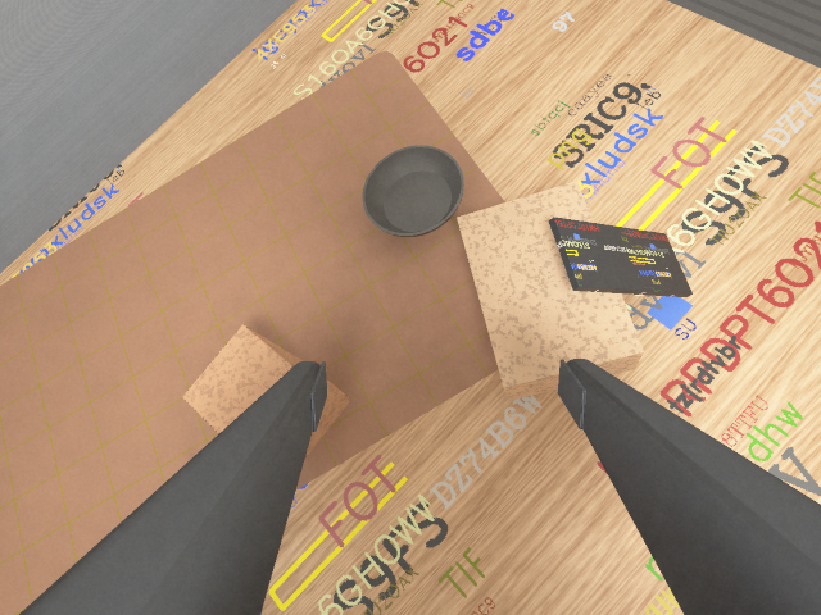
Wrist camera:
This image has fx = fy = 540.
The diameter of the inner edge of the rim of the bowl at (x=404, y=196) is 8 centimetres.
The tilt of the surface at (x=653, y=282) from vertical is 48°.
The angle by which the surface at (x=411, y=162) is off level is 55°.
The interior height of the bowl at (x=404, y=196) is 2 centimetres.
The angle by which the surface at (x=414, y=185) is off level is 0°.
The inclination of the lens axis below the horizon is 65°.
